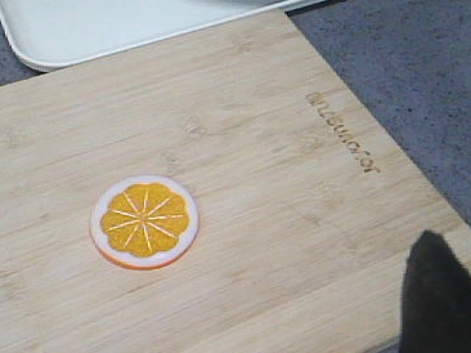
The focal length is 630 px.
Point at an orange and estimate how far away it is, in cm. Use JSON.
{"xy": [144, 217], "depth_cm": 33.3}
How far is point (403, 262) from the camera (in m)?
0.324
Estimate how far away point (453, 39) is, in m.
0.447
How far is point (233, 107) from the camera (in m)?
0.391
